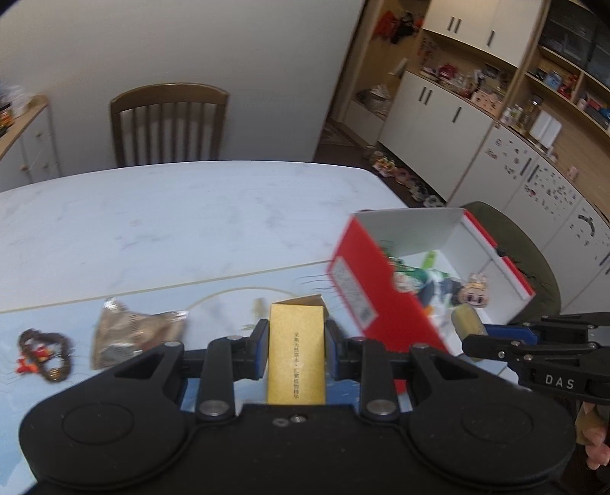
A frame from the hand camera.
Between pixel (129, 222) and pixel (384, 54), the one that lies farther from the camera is pixel (384, 54).
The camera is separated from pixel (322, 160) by 2338 mm.
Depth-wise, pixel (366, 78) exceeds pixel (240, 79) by 1575 mm.
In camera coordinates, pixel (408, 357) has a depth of 94 mm.
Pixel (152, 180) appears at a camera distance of 466 mm.
